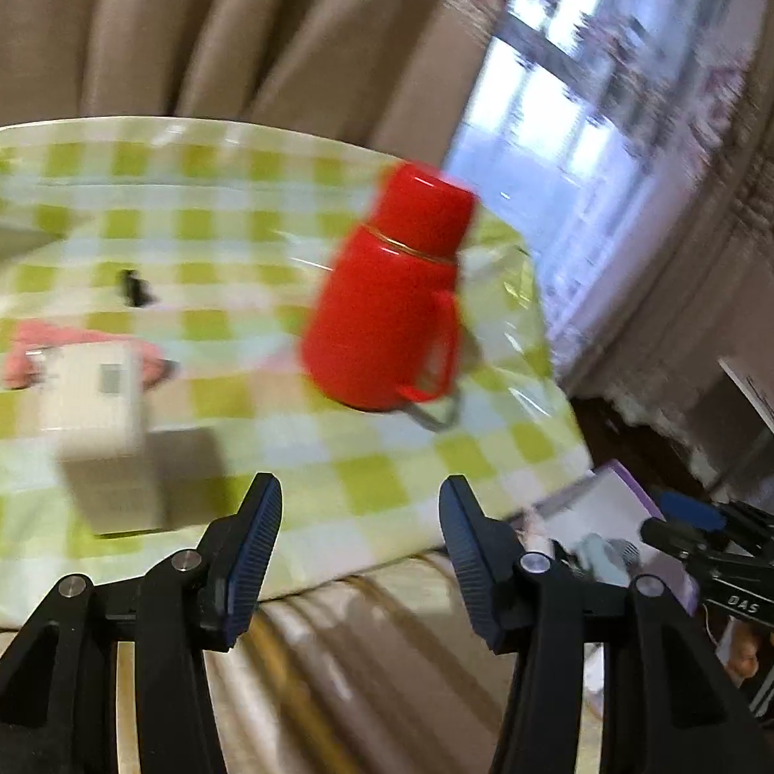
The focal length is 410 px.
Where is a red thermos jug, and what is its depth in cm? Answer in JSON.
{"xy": [381, 326], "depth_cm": 34.4}
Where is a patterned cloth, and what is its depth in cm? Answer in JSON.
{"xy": [359, 675], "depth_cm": 17.7}
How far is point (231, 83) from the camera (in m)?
0.482
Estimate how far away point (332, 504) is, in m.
0.318
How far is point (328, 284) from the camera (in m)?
0.366
